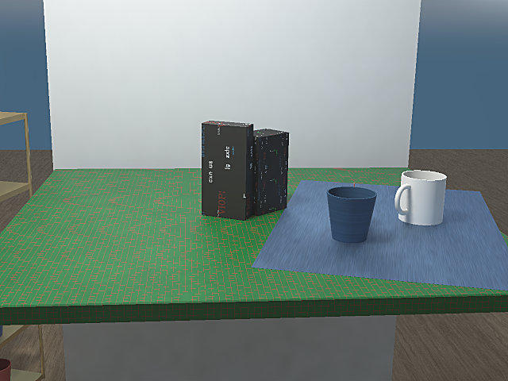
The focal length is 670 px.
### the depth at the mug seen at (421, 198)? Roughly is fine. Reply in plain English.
1.3 meters or so.

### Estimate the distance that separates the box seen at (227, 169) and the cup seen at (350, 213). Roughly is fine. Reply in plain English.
Just about 0.3 meters.

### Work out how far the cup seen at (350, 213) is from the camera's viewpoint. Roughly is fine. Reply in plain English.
The depth is 1.2 meters.

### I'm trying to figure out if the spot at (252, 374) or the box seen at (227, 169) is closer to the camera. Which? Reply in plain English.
The box seen at (227, 169) is closest.

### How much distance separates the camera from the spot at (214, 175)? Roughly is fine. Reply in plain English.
That's 1.3 meters.

